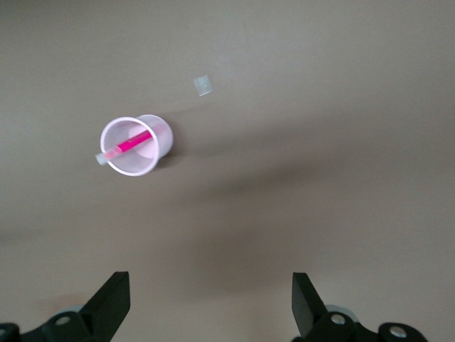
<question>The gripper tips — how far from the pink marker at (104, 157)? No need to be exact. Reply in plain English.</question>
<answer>Around 32 cm to the pink marker at (104, 157).</answer>
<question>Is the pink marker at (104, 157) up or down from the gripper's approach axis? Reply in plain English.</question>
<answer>You'd move up.</answer>
